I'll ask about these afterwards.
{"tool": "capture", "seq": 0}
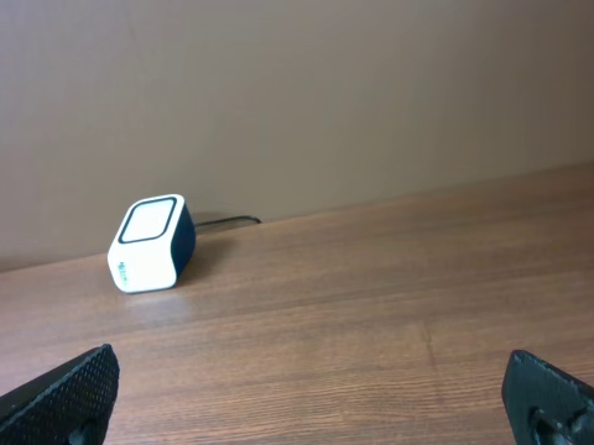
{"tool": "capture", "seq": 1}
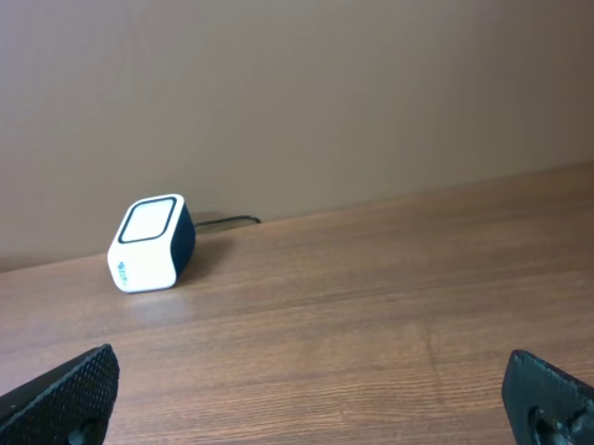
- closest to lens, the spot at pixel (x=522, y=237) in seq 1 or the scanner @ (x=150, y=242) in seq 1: The spot at pixel (x=522, y=237) in seq 1
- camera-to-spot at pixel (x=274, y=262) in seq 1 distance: 21 inches
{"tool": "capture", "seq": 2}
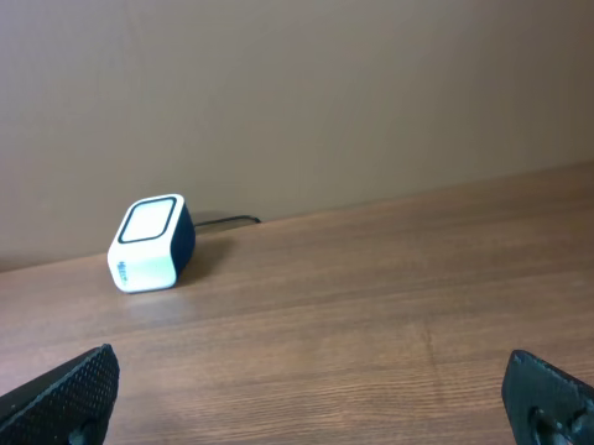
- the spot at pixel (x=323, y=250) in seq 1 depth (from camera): 21 inches
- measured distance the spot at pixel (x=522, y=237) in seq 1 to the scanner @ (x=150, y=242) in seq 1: 18 inches
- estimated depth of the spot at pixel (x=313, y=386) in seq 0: 13 inches
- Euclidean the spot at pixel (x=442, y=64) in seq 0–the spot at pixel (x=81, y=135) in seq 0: 21 inches
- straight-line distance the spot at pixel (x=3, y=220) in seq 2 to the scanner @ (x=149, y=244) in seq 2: 14 inches
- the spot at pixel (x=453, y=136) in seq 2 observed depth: 23 inches
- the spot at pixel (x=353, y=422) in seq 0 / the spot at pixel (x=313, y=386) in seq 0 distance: 2 inches
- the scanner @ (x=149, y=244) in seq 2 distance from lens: 20 inches
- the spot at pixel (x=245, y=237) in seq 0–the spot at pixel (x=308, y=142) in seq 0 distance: 7 inches
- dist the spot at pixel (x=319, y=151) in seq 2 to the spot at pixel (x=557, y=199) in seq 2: 13 inches
